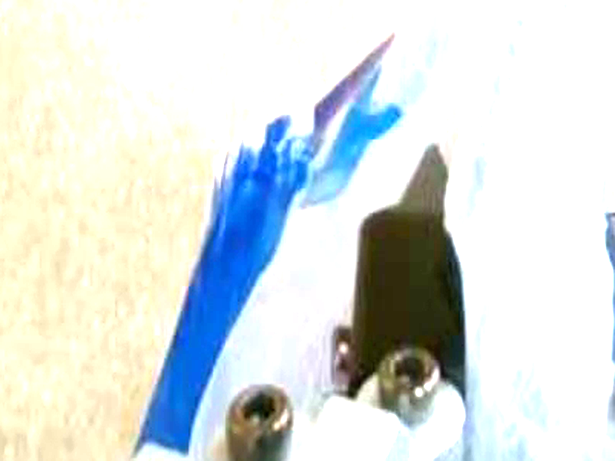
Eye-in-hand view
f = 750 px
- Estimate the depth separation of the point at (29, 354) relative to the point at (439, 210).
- 13.9 inches
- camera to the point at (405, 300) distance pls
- 4.4 inches
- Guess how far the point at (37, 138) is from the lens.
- 20.8 inches
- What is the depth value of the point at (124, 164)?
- 21.4 inches
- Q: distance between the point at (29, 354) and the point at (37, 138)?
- 4.6 inches
